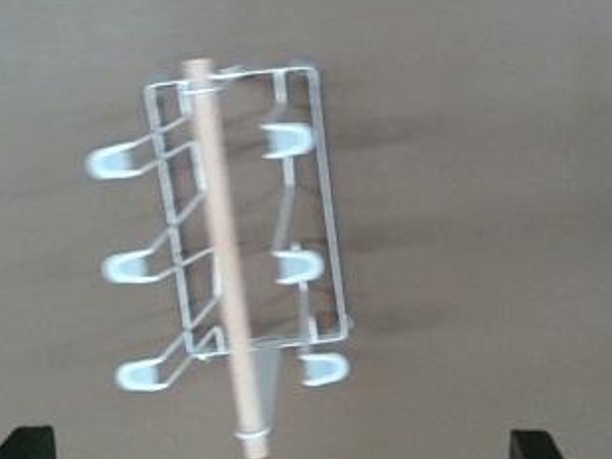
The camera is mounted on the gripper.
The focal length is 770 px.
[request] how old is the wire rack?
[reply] Can't tell from a photo.
[request] Can you tell how far pixel (567,42) is from the camera?
[reply] 59.5 cm or so.
[request] How far is the cup holder at (296,268) located from pixel (567,42)?
[reply] approx 29.8 cm
[request] How far does the camera sit from pixel (70,402)?
[reply] Pixel (70,402) sits about 67.4 cm away.
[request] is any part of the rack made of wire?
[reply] Yes, the frame and arms.
[request] i need the depth for the cup holder at (296,268)
[reply] 47.8 cm or so.
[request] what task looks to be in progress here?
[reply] The gripper seems to be open and positioned over a wire rack, possibly to pick it up or hang something on it, but the exact task isn't clear.
